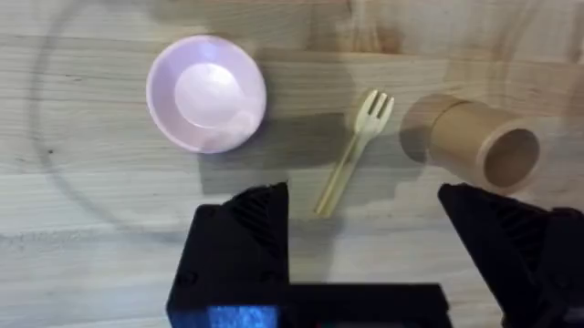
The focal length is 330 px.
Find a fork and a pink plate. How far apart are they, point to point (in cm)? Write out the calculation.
Fork: at (368, 122), depth ≈ 26.6 cm
Pink plate: at (205, 86), depth ≈ 23.0 cm
Gap across the image ≈ 12.3 cm
Depth gap = 26.6 - 23.0 = 3.6 cm
Total distance = √(gap across the image² + depth gap²) = √(12.3² + 3.6²) = 12.8 cm
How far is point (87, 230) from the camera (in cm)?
25.4
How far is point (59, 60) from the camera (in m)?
0.213
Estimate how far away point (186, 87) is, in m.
0.228
